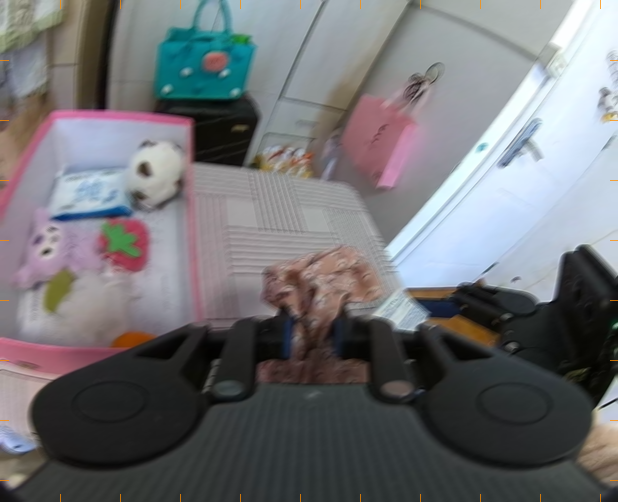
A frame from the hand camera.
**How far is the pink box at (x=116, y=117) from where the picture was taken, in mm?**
276

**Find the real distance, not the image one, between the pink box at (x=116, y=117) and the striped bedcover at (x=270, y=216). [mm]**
269

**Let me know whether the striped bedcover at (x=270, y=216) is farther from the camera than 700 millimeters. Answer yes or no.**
no

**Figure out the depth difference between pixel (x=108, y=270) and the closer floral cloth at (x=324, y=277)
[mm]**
124

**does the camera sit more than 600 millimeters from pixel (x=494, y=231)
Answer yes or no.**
yes

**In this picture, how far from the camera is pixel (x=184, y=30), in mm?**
672

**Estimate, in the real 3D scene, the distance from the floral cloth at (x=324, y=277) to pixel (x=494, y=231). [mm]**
1333

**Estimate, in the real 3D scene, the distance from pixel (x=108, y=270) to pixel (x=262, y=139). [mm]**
1093

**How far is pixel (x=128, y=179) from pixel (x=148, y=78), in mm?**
790

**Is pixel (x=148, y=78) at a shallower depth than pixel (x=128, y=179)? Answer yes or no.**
no

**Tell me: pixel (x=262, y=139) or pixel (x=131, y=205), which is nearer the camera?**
pixel (x=131, y=205)

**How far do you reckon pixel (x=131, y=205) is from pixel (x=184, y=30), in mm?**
737

